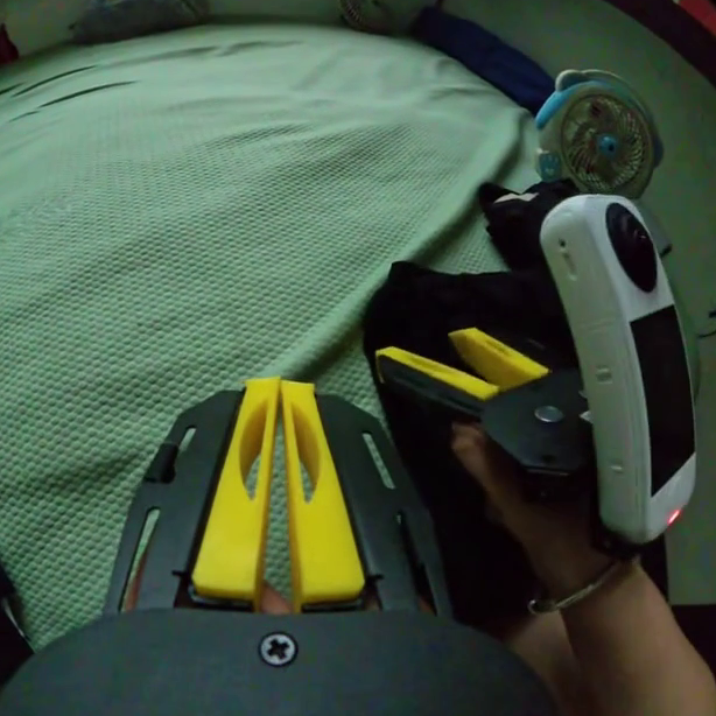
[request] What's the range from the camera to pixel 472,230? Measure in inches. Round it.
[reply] 19
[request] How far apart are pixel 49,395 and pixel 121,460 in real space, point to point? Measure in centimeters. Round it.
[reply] 9
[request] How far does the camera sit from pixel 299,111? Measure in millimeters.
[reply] 519
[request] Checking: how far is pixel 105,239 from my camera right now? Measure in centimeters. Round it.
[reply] 28
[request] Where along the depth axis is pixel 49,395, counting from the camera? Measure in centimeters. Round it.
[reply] 20
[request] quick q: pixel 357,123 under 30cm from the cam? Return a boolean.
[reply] false
